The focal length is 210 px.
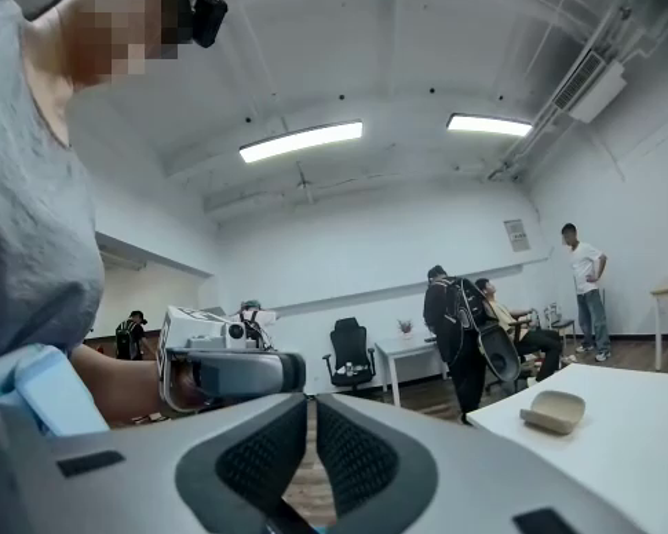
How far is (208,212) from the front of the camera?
2.86 m

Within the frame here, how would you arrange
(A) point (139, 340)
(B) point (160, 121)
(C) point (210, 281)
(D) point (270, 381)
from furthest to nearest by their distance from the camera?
(C) point (210, 281), (A) point (139, 340), (B) point (160, 121), (D) point (270, 381)

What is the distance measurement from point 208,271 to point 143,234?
1152 millimetres

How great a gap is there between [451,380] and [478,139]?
11.499 feet

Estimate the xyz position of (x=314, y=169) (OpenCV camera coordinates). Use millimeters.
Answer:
(-255, -1403, 2889)

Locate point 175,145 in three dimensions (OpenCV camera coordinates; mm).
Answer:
(-1837, -1533, 1930)

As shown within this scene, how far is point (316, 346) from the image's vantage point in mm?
2798

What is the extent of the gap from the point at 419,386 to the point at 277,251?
2833mm

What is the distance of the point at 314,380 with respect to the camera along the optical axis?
8.848 feet

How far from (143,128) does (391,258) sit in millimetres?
3527

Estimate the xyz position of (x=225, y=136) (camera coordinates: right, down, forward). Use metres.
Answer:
(-1.223, -1.567, 2.071)

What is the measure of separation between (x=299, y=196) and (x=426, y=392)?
10.643 ft

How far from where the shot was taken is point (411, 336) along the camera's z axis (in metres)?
2.56

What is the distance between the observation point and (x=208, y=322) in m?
0.19

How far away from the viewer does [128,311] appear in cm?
292.5

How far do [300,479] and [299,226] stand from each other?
9.845ft

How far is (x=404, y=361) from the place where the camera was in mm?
2723

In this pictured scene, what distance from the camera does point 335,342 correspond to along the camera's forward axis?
267.4 cm

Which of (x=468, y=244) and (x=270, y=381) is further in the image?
(x=468, y=244)

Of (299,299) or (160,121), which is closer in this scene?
(160,121)

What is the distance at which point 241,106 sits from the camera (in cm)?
182.5

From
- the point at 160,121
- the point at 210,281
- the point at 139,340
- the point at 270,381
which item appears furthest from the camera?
the point at 210,281

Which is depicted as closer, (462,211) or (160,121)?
(160,121)
